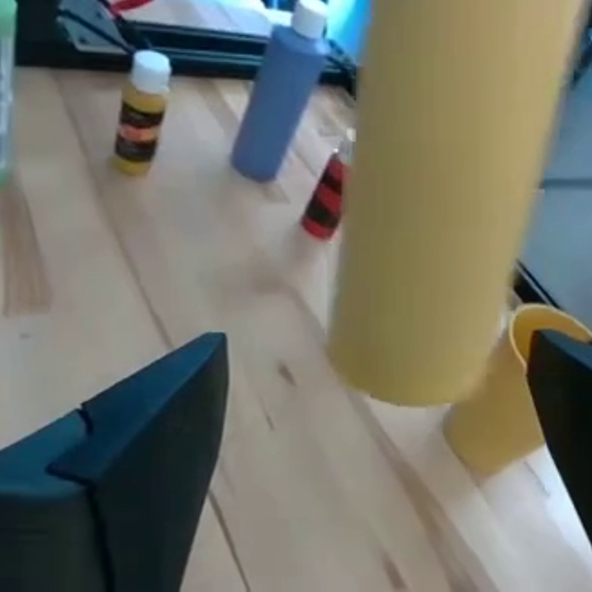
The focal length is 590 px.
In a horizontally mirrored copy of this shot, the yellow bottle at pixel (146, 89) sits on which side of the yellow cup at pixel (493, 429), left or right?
right
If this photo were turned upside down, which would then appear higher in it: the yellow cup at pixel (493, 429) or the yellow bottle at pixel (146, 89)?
the yellow cup
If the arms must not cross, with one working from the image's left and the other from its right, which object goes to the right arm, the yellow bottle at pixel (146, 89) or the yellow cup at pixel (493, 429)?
the yellow cup
